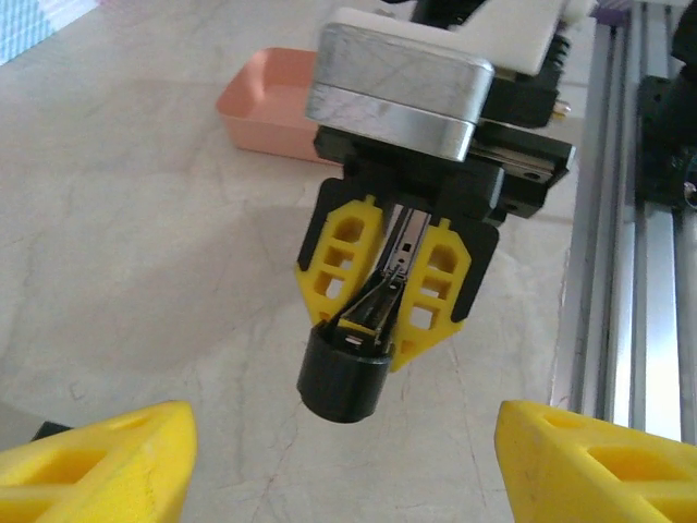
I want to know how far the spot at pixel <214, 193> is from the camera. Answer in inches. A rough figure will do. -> It's about 16 inches away.
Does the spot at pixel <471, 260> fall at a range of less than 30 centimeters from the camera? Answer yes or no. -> yes
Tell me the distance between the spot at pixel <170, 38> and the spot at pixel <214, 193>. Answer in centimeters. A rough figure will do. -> It's about 32 centimeters.
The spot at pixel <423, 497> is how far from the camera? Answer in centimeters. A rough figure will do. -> The camera is 25 centimeters from the spot at pixel <423, 497>.
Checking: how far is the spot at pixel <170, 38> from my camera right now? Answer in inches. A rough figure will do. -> I'd estimate 23 inches.
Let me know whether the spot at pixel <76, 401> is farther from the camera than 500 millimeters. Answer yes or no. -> no
